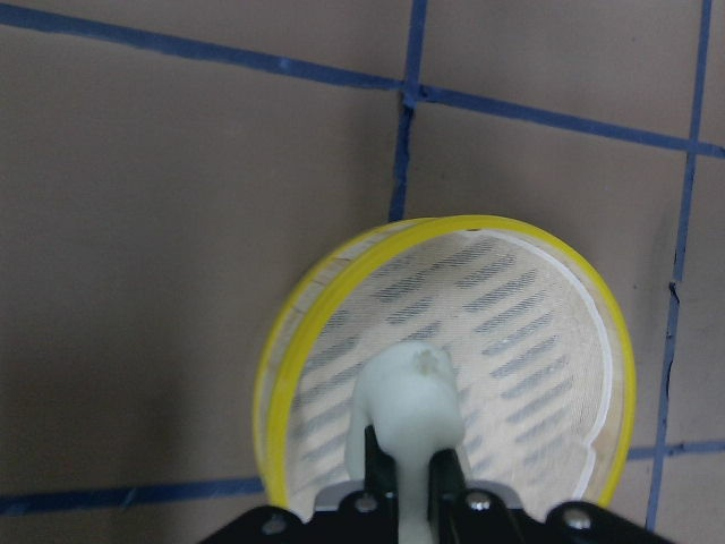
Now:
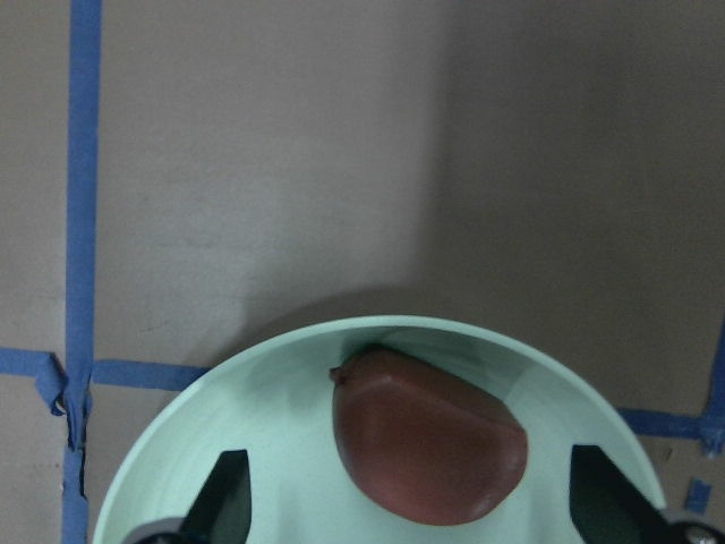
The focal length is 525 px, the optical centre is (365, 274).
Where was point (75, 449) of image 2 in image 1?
out of view
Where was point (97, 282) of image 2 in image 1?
out of view
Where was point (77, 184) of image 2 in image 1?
out of view
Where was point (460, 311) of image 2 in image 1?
out of view
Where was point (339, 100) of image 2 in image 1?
out of view
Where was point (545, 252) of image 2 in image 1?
out of view
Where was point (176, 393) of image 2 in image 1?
out of view
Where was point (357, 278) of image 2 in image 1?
out of view
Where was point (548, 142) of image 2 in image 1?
out of view
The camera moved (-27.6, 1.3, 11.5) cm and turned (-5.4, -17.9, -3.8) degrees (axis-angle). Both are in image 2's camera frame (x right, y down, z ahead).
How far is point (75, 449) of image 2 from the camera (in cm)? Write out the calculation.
Match in image 1: out of view, so can't triangulate
Estimated depth ≈ 19.3 cm
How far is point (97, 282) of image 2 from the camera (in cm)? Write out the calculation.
Match in image 1: out of view, so can't triangulate
Estimated depth ≈ 18.4 cm
